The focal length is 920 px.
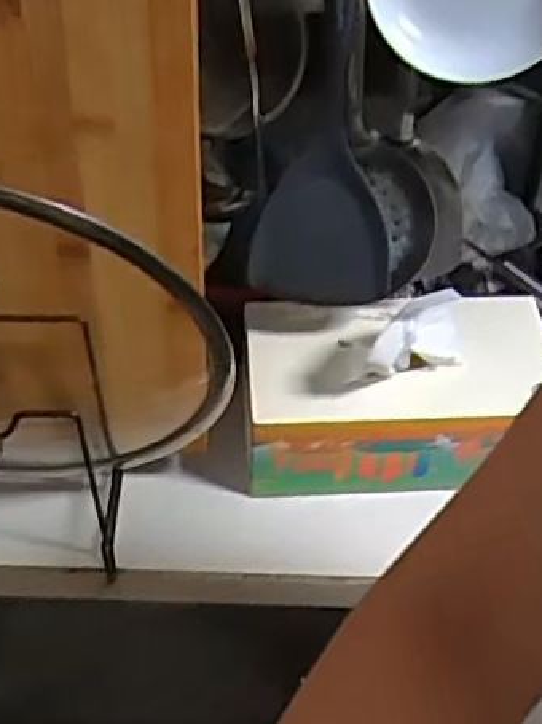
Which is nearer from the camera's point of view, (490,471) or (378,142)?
(490,471)

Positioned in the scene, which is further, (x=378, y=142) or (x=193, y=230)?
(x=378, y=142)

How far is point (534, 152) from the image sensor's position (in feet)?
2.68

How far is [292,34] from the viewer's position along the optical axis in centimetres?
59.4

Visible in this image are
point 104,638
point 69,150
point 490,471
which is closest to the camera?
point 490,471

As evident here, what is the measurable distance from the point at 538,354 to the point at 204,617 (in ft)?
1.09

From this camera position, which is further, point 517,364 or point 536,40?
point 517,364

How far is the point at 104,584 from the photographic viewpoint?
646 mm

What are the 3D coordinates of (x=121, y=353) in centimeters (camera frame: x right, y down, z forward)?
(-10.3, -0.6, 64.2)

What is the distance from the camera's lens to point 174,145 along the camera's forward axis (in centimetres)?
50.8

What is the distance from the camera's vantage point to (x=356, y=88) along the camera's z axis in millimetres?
608

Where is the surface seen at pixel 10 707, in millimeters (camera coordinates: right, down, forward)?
(-197, 261, 711)

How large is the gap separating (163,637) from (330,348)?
240 millimetres

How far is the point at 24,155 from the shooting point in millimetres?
517

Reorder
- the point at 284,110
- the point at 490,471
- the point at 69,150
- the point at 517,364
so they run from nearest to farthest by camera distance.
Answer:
the point at 490,471, the point at 69,150, the point at 284,110, the point at 517,364

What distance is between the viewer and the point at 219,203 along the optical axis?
635 mm

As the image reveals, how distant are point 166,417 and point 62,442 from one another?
0.07 metres

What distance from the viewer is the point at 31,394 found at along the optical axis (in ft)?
2.12

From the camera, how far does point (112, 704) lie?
2.351ft

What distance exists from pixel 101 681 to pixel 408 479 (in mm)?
275

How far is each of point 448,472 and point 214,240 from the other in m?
0.26

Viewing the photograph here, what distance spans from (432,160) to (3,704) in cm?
51.2

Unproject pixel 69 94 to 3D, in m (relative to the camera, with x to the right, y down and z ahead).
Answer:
(-0.108, -0.143, 0.496)
